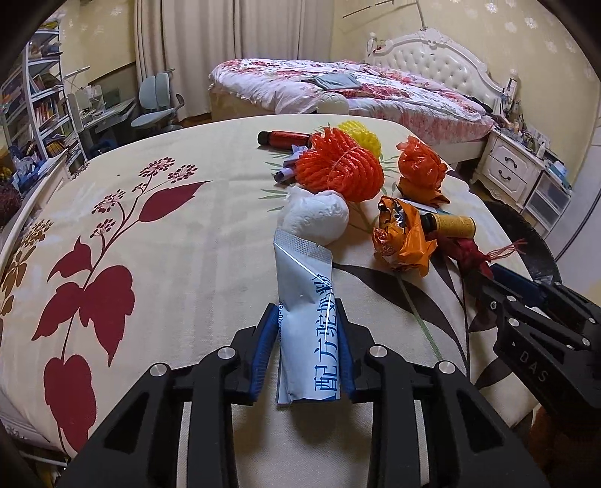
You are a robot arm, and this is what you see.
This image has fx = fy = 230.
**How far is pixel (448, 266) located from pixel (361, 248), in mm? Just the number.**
78

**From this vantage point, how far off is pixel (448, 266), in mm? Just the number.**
163

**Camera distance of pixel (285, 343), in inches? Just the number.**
4.1

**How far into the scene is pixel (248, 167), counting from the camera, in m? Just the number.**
0.247

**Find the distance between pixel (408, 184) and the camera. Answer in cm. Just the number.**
20.7

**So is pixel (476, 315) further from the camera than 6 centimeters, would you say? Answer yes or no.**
yes

